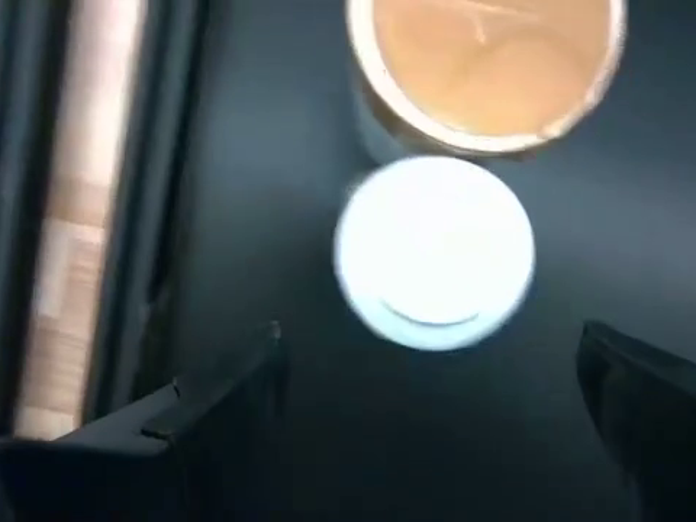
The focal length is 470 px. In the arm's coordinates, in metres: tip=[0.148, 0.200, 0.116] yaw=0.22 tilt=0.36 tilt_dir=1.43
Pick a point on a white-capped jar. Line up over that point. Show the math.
White-capped jar: at (432, 253)
Where the gripper would land: (431, 345)
Error right in the image ≈ 0.000 m
Error up in the image ≈ 0.022 m
Image right, in the arm's axes = (cos(yaw), sin(yaw)) = (cos(0.22), sin(0.22)) = (0.976, 0.218)
Image up, in the arm's axes = (-sin(yaw), cos(yaw)) = (-0.218, 0.976)
Move = error right × image right + error up × image up = 0.000 × (0.976, 0.218) + 0.022 × (-0.218, 0.976) = (-0.005, 0.021) m
Target = tip + move = (0.148, 0.200) + (-0.005, 0.021) = (0.143, 0.221) m
Distance to move = √((-0.005)² + 0.021²) = 0.022 m
Lined up to begin with (within 0.02 m)? 0.022 ≥ 0.02, so no
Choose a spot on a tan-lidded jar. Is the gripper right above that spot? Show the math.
Tan-lidded jar: at (487, 65)
Where the gripper would land: (431, 345)
Error right in the image ≈ 0.011 m
Error up in the image ≈ 0.063 m
Image right, in the arm's axes = (cos(yaw), sin(yaw)) = (cos(0.22), sin(0.22)) = (0.976, 0.218)
Image up, in the arm's axes = (-sin(yaw), cos(yaw)) = (-0.218, 0.976)
Move = error right × image right + error up × image up = 0.011 × (0.976, 0.218) + 0.063 × (-0.218, 0.976) = (-0.003, 0.064) m
Target = tip + move = (0.148, 0.200) + (-0.003, 0.064) = (0.145, 0.264) m
Distance to move = √((-0.003)² + 0.064²) = 0.064 m
Lined up (within 0.02 m)? 0.064 ≥ 0.02, so no
